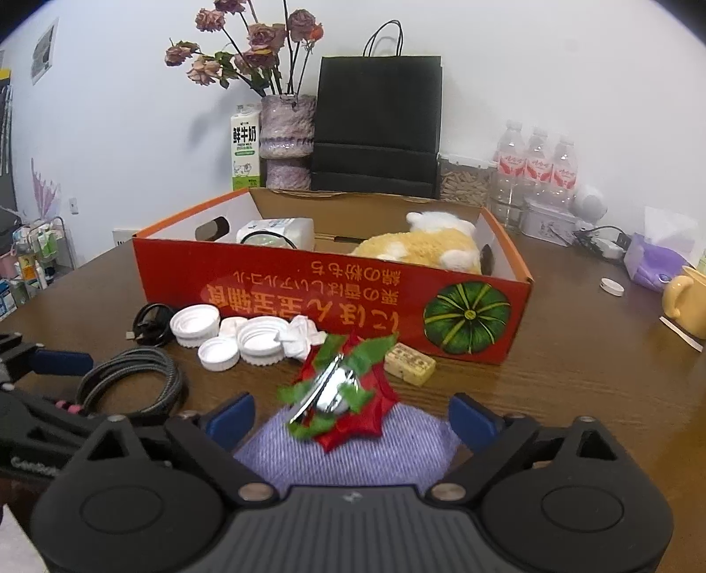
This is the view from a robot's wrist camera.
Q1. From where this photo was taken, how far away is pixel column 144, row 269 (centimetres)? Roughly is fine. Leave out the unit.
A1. 26

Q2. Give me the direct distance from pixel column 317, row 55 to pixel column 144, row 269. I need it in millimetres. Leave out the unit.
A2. 670

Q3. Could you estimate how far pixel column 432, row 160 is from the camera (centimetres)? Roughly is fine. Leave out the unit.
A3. 56

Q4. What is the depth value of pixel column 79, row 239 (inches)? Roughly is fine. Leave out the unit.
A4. 46

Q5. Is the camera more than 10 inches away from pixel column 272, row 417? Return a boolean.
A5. False

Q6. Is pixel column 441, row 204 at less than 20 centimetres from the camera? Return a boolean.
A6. False

